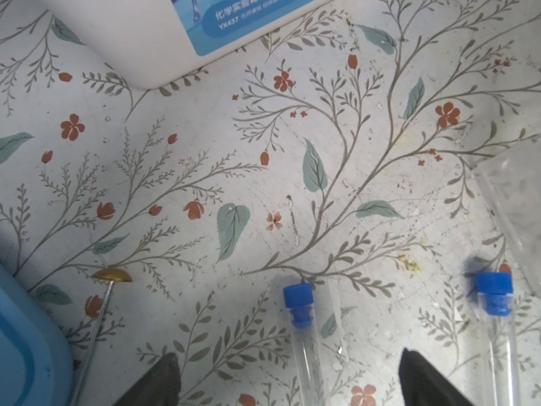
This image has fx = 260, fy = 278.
If the arm jogs its gripper a bit to the right in the camera image, does that move it toward or away from the test tube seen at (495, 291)?
toward
Turned a quarter turn clockwise, would the blue lid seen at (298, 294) sit above the test tube in the picture?
yes
